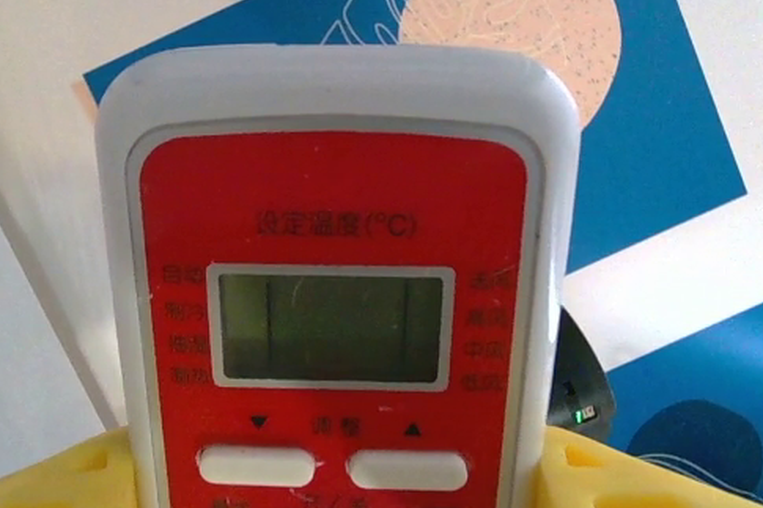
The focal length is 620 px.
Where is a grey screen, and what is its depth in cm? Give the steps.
Pixel: (331, 327)
Endpoints: (223, 326), (440, 330)
Span in the image = sqrt((440 - 223)**2 + (330 - 326)**2) = 217 px
Physical span ~ 2.6 cm
Depth = focal length * physical span / span in the image = 620 * 2.6 / 217 = 7.4 cm
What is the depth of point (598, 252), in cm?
69.3
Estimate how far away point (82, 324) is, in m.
0.693
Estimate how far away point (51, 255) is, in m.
0.683
